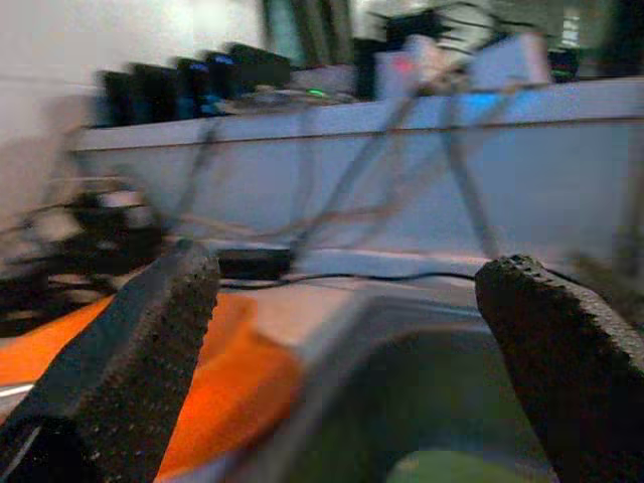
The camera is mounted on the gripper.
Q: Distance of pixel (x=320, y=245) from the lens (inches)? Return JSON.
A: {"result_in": 23}
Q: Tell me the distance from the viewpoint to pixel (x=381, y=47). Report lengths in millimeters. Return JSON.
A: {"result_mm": 538}
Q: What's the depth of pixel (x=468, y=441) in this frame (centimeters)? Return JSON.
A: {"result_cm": 44}
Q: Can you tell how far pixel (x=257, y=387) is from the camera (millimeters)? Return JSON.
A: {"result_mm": 331}
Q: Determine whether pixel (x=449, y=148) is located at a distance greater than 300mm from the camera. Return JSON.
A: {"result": true}
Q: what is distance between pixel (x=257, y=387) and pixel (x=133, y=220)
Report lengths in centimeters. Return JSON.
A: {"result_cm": 45}
